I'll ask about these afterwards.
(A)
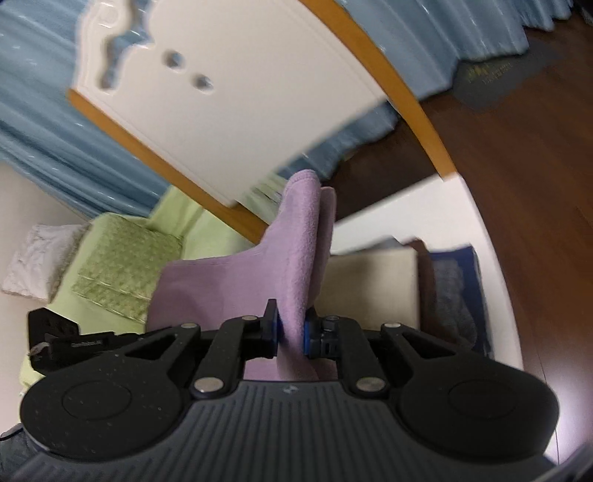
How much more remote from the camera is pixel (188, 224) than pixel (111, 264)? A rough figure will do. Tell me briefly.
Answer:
9 inches.
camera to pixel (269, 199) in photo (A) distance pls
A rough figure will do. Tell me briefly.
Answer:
About 38 inches from the camera.
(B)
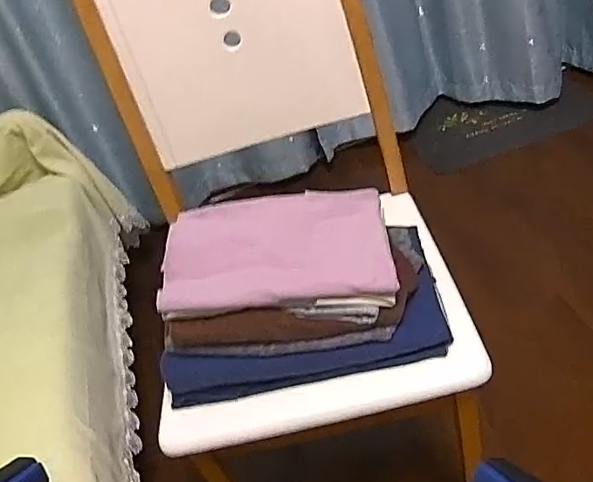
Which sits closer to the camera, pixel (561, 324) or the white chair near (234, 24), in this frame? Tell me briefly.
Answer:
Looks like the white chair near (234, 24).
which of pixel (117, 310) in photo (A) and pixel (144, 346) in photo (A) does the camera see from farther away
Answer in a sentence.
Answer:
Pixel (117, 310) in photo (A) is deeper.
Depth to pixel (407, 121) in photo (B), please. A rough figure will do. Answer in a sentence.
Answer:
Its depth is about 69 inches.
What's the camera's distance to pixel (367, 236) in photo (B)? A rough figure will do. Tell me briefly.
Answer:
27 inches from the camera.
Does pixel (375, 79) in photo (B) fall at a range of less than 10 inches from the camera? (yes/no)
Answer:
no
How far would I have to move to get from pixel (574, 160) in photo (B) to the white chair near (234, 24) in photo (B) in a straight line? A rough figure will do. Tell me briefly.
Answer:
~42 inches
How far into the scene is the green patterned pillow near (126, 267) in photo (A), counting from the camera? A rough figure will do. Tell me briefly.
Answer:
32 inches from the camera.
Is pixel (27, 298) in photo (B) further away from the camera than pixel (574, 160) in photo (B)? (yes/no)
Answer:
no
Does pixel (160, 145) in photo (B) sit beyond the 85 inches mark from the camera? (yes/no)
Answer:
no
